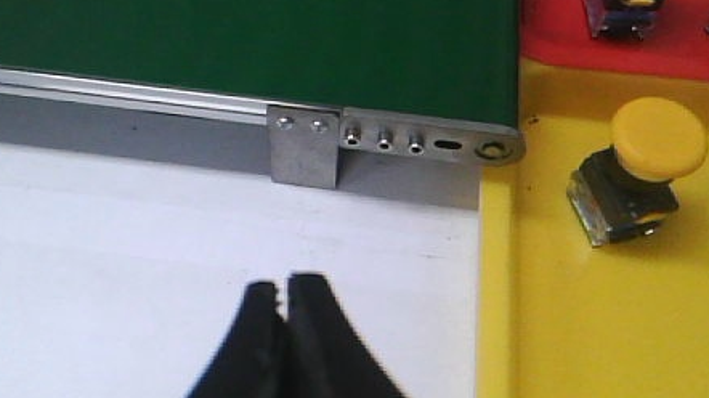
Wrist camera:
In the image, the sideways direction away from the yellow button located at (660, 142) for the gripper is left.
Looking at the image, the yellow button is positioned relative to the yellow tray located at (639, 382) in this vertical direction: up.
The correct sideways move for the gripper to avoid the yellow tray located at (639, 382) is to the left.
